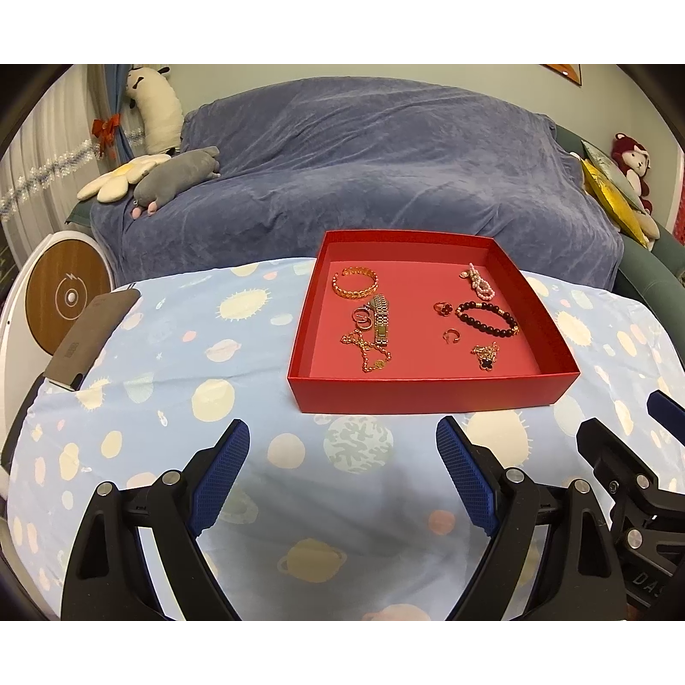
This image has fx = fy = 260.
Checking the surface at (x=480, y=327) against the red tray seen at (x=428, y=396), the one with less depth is the red tray seen at (x=428, y=396).
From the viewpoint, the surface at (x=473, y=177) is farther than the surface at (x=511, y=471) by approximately 66.7 cm.
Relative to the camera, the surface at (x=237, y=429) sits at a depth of 9.9 cm.
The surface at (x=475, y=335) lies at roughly 26.0 cm from the camera.
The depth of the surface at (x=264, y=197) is 68.9 cm.
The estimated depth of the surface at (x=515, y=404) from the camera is 19.3 cm.
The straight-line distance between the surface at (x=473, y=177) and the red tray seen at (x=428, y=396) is 96.7 cm.
